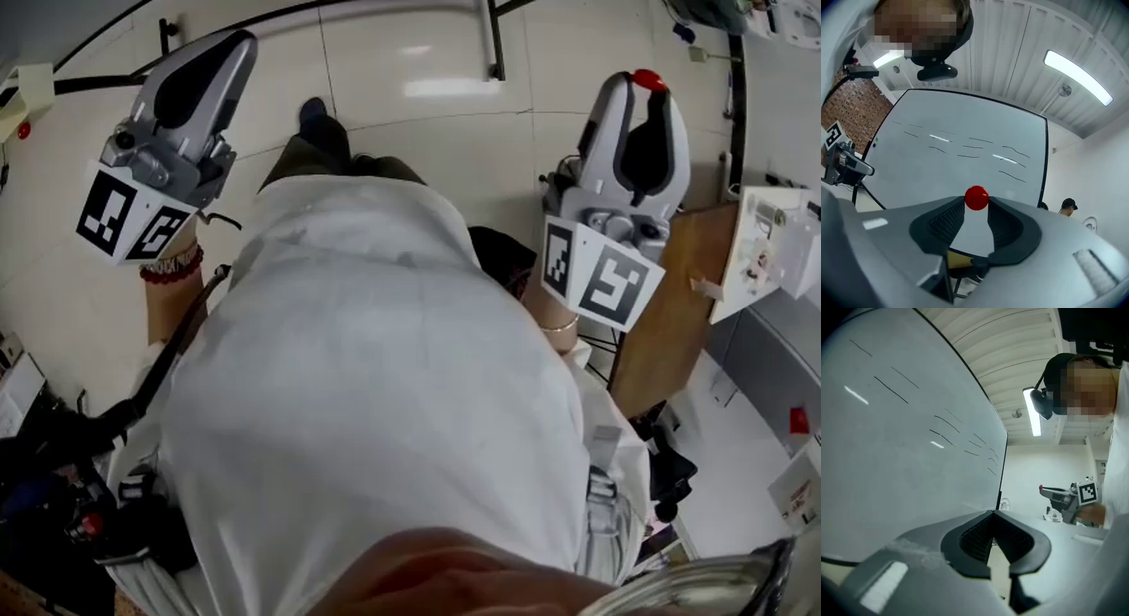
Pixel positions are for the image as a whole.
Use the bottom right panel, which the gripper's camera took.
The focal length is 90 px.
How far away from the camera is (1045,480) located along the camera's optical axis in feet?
6.39

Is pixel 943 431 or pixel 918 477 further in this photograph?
pixel 943 431

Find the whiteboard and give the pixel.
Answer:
(885, 447)

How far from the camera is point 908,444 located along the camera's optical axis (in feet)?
0.74

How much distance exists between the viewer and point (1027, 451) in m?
2.57

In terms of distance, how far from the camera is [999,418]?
701 mm

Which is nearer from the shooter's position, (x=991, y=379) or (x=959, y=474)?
(x=959, y=474)

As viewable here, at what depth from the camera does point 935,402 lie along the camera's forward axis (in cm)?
27.3

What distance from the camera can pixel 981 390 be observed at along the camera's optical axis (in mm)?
485

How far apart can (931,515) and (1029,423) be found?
2.61 meters

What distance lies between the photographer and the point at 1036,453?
2394 millimetres

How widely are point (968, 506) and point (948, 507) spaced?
0.12m

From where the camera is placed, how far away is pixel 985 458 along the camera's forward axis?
1.784 feet

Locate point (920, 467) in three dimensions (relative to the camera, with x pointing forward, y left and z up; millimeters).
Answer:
(253, 163, -15)

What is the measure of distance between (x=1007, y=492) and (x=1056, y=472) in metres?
1.49

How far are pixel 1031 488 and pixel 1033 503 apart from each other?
415mm

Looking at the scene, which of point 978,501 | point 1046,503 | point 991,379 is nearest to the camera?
point 978,501

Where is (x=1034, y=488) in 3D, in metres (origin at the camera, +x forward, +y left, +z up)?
(2.012, -1.535, -0.714)
